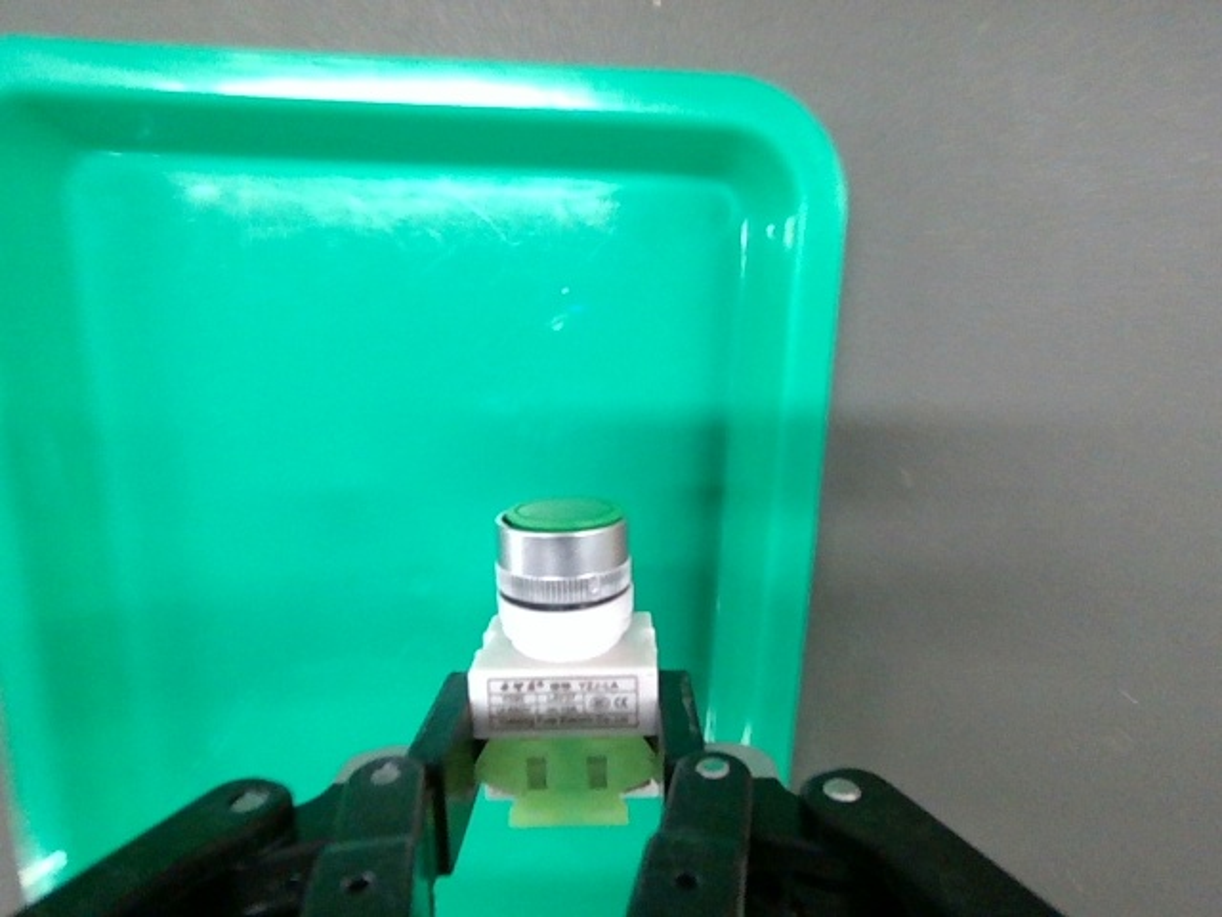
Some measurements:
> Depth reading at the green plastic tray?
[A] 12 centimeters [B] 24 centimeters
[B] 24 centimeters
